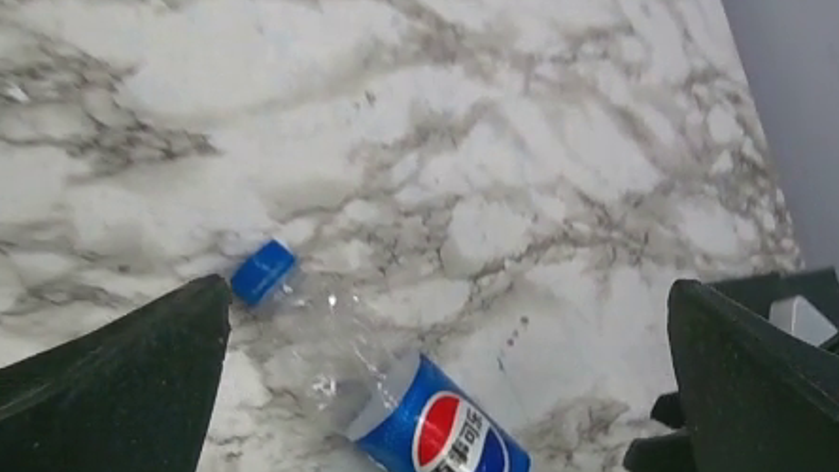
Camera view: the bottle at (384, 397) left or right of the gripper?
=> Left.
In 3D, how far are the fingertips from the blue label (meters)? A rough figure will do.
=> 0.22 metres.
tcp to the bottle at (384, 397) along the approach axis, how far
(in meters) A rough figure will do.
=> 0.07 metres.
